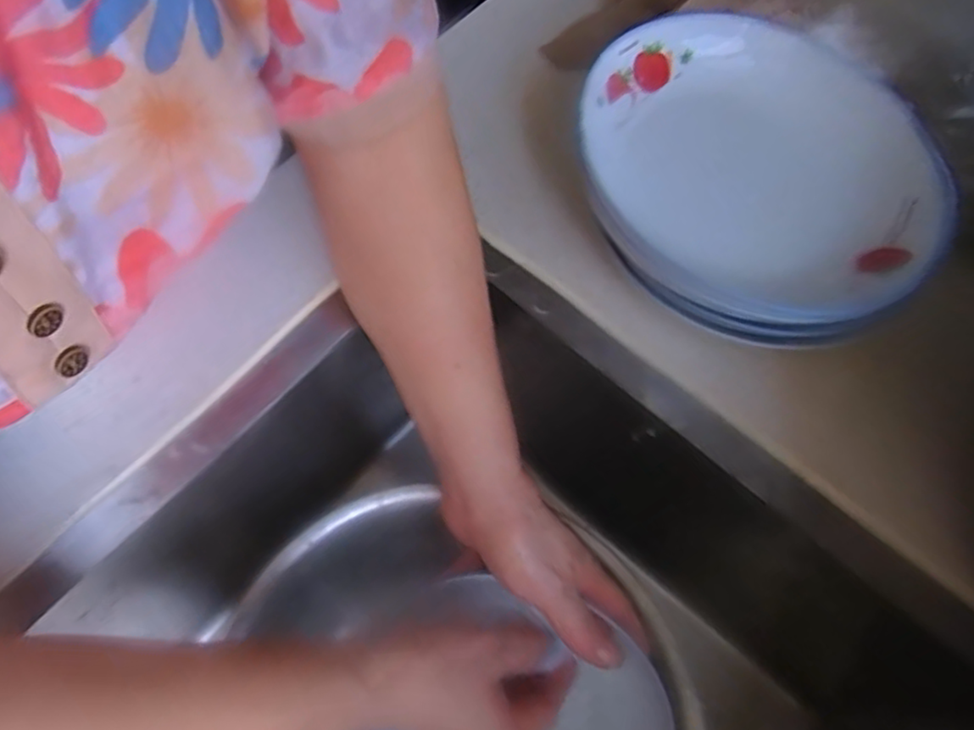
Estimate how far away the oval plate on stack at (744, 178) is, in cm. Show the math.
Edge pixels: (586, 182), (954, 182)
Real span ≈ 18.2 cm
Apparent span = 954 - 586 = 368 px
Focal length ≈ 650 px
Depth = focal length × real span / apparent span = 650 × 18.2 / 368 = 32.1 cm
